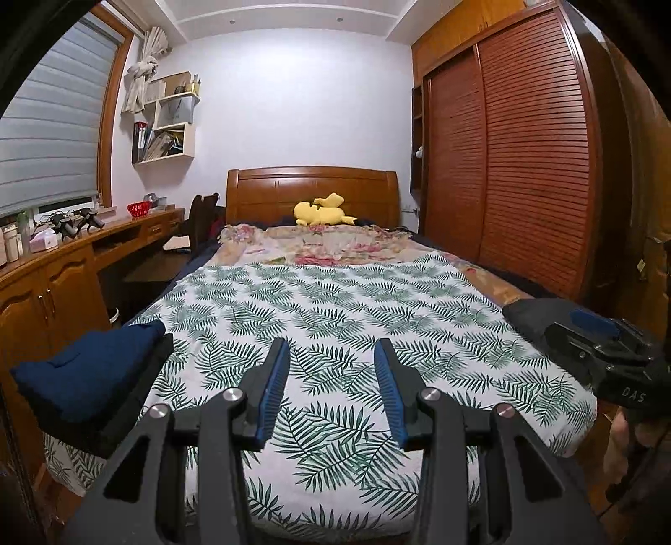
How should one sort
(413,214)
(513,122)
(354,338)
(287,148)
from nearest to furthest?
(354,338), (513,122), (287,148), (413,214)

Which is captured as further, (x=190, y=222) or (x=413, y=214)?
(x=413, y=214)

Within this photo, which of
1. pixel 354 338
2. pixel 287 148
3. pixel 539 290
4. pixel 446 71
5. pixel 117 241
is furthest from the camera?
pixel 287 148

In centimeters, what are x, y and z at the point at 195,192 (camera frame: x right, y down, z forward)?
(-119.8, -75.4, 191.8)

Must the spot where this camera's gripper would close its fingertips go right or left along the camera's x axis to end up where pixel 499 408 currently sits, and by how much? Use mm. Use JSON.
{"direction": "right", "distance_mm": 59}

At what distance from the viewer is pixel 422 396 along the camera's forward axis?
80 millimetres

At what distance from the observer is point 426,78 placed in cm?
145.8

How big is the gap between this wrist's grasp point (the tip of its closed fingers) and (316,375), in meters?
0.40

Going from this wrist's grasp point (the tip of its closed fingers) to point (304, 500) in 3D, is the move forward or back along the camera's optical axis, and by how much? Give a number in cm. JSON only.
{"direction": "forward", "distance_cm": 9.9}

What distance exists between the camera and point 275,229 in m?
1.74

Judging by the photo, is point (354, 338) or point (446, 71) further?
point (446, 71)

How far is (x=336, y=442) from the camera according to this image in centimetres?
32.2

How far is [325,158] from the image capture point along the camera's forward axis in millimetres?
2020

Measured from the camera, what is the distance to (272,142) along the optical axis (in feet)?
6.24

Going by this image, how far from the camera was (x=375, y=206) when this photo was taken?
2097 millimetres

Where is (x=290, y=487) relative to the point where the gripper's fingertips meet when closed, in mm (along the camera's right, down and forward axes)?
(-54, 227, 113)

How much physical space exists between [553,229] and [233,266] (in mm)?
1403

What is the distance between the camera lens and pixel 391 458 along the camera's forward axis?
0.953ft

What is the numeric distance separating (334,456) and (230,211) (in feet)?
6.51

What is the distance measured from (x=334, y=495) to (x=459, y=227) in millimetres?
1551

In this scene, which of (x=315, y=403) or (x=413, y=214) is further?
(x=413, y=214)

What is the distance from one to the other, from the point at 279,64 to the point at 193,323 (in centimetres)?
226.4

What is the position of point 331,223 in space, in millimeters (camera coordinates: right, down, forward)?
(-12, -414, 1879)

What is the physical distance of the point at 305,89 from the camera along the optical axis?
1780 millimetres

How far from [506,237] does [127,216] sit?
2420 mm

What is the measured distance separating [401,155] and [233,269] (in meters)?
1.82

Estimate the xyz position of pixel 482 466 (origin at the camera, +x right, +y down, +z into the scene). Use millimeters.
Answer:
(52, 65, 60)
